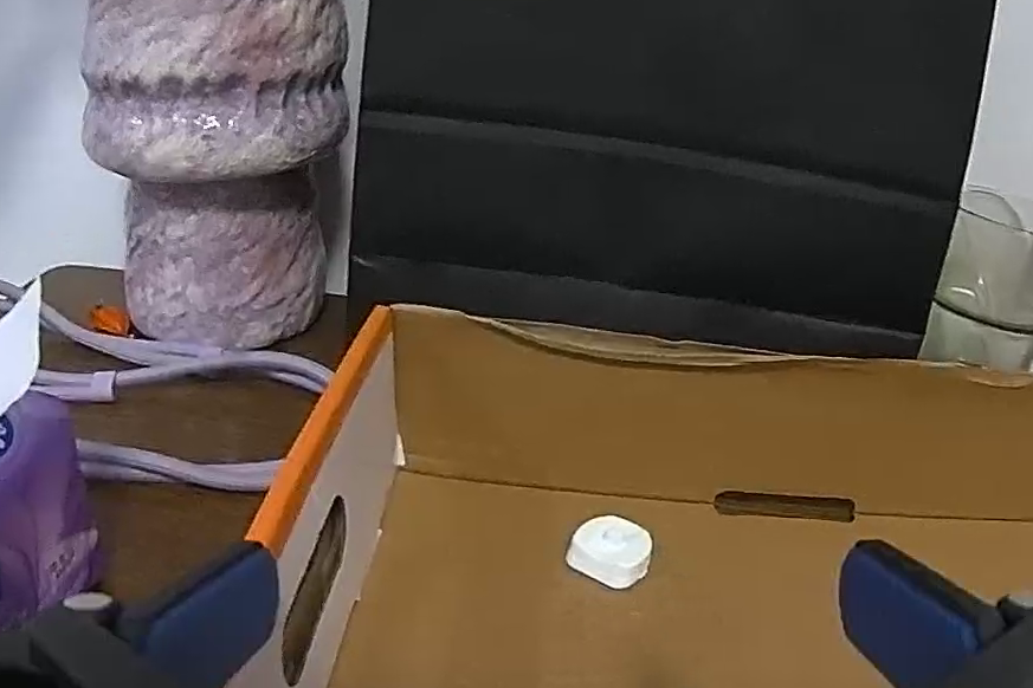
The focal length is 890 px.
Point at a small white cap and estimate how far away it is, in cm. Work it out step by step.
Location: (609, 549)
Edge pixels: (575, 532), (646, 567)
Apparent size = √((646 − 575)² + (567 − 532)²) = 79 px
Real size ≈ 2.8 cm
Distance from the camera = focal length × real size / apparent size = 890 × 2.8 / 79 = 31.5 cm
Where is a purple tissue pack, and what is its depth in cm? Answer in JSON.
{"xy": [5, 538], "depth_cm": 20.4}
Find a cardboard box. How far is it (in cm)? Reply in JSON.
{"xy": [432, 495], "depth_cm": 32.7}
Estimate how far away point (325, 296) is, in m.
0.468
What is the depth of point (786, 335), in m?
0.369
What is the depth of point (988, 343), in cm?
41.3
